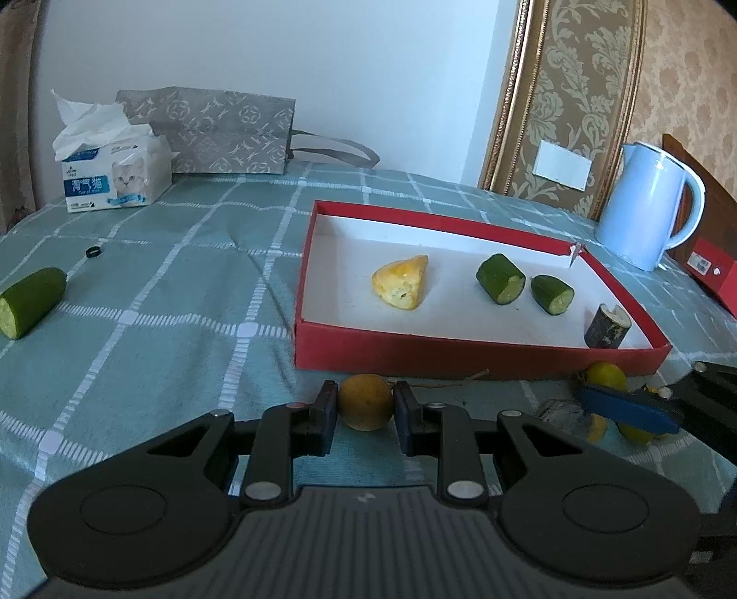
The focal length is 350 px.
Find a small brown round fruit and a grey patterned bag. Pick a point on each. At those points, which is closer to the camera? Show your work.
Small brown round fruit: at (364, 396), depth ≈ 13.1 cm
Grey patterned bag: at (219, 132), depth ≈ 41.5 cm
Depths: 13.1 < 41.5
Closer to the camera: small brown round fruit
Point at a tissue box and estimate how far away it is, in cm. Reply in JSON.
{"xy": [129, 173], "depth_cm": 30.2}
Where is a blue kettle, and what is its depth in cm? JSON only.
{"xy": [638, 217], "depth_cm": 46.8}
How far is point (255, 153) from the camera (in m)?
0.440
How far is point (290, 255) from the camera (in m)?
0.286
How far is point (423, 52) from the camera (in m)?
0.607
